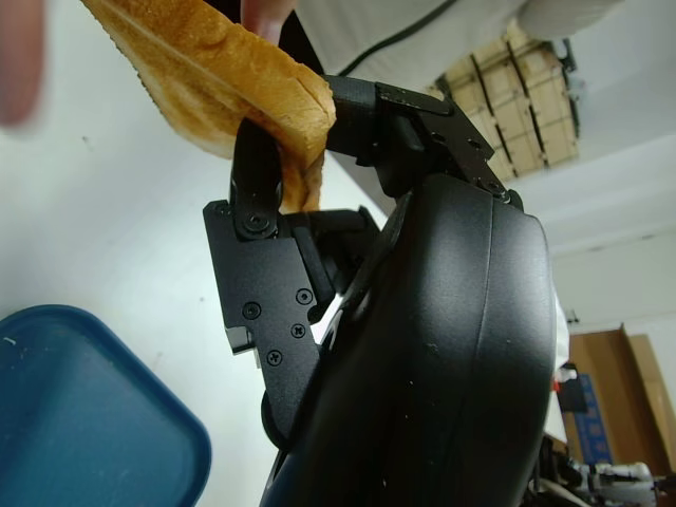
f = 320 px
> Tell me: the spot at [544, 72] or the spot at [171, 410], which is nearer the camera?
spot at [171, 410]
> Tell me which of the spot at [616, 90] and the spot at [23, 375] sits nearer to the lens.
spot at [23, 375]
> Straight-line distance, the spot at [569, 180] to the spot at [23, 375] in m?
4.30
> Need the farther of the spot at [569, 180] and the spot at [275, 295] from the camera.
spot at [569, 180]
